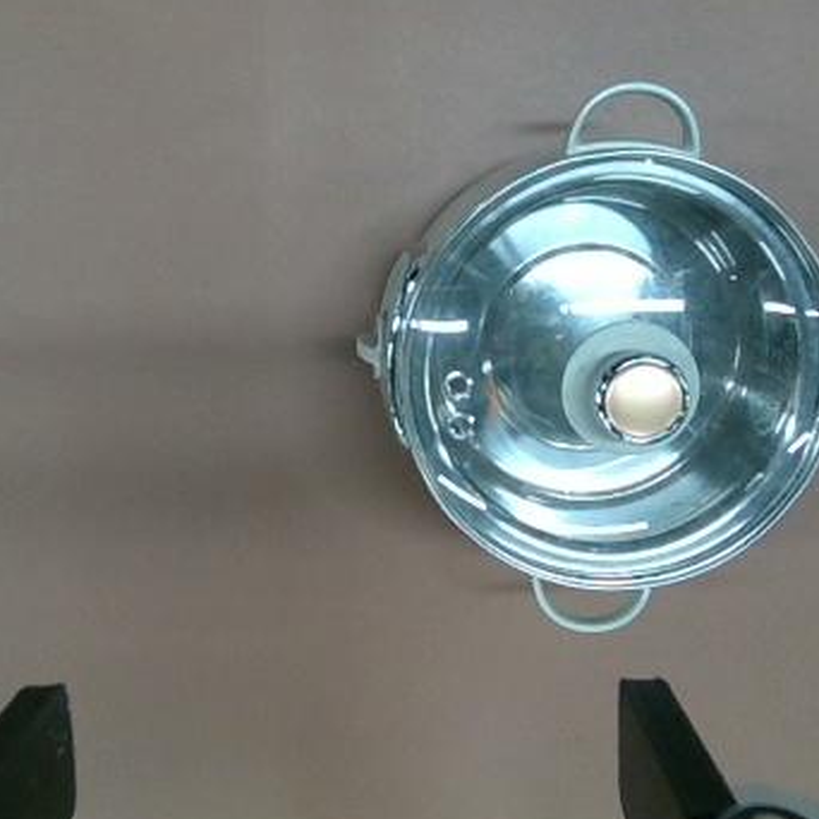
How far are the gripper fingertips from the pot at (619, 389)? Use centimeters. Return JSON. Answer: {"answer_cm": 31.2}
